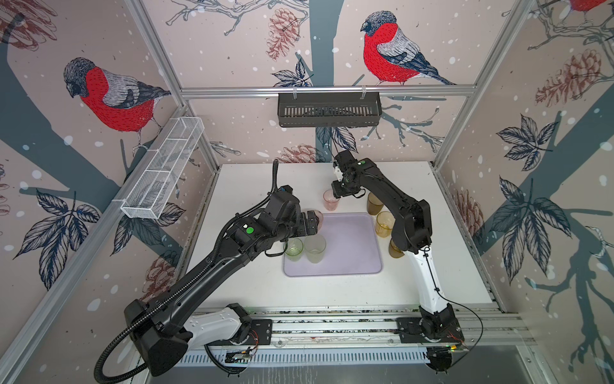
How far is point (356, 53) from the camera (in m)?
0.868
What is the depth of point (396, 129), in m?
1.117
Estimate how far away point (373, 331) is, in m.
0.753
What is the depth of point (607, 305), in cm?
53.1
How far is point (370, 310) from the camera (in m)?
0.810
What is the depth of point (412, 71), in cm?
91.3
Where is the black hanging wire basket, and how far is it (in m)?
(306, 110), 1.075 m
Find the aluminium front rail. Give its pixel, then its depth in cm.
(494, 326), 76.7 cm
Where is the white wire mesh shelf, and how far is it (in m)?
(146, 200), 0.704 m
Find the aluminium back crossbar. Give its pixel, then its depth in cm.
(466, 91), 92.6 cm
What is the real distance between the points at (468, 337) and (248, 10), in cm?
126.9
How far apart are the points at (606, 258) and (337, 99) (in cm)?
87.3
